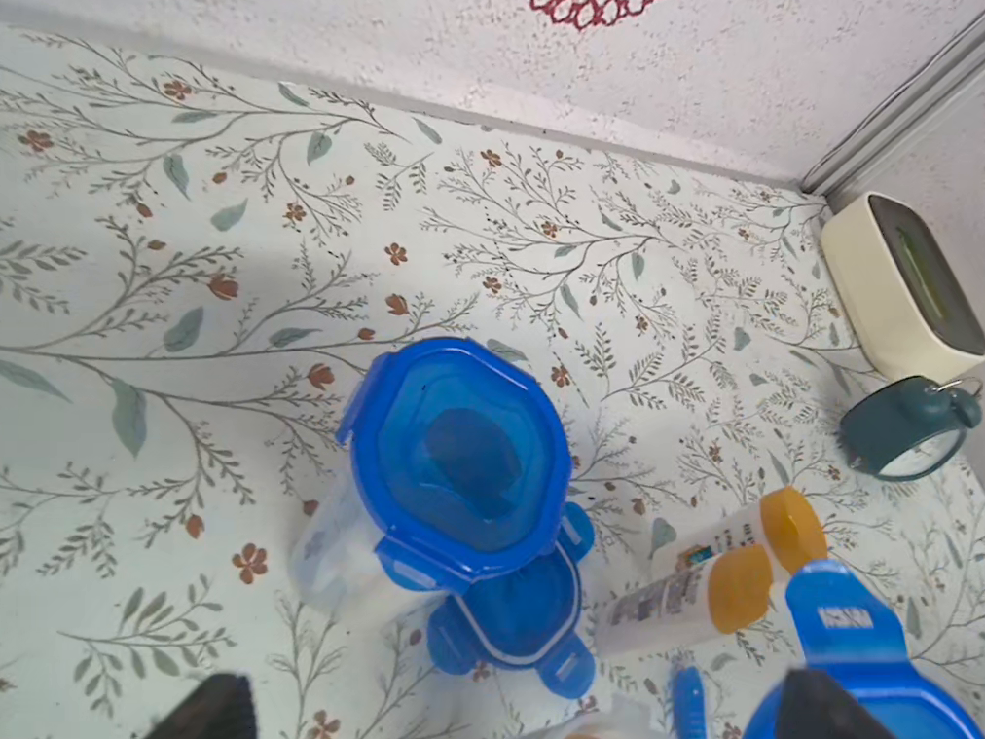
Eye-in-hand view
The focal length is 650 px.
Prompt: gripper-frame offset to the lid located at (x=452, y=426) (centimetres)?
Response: left 3.1; down 5.3; forward 14.3

